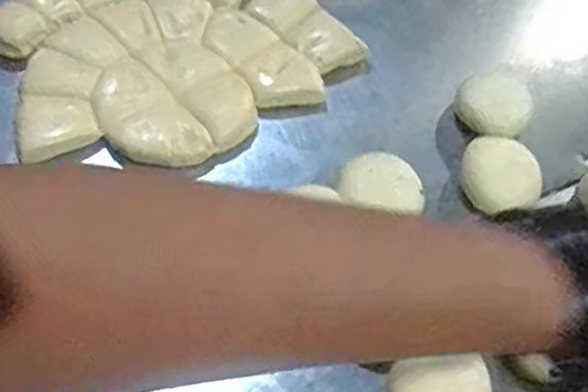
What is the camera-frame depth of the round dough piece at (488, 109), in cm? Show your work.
Edges: (452, 105), (533, 105)
Actual size parallel to the image plane: about 6.1 cm
Size in the image = 533 - 452 = 81 px
Focal length: about 680 px
Distance = focal length * actual size / size in the image = 680 * 6.1 / 81 = 51.2 cm
